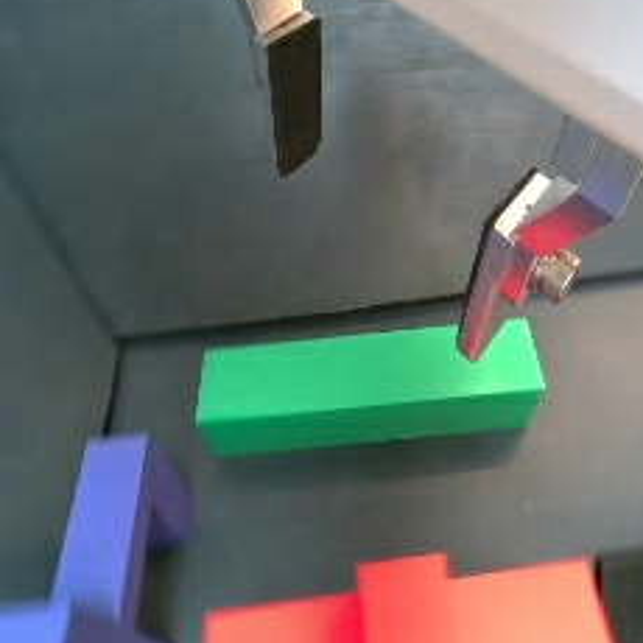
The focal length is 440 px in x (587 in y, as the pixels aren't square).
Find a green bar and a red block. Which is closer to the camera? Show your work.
Green bar: pixel (395, 384), depth ~ 25.3 cm
Red block: pixel (406, 616), depth ~ 14.2 cm
Comparison: 14.2 < 25.3
Answer: red block
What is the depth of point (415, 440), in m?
0.276
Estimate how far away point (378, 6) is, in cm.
29.1
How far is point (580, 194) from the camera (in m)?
0.097
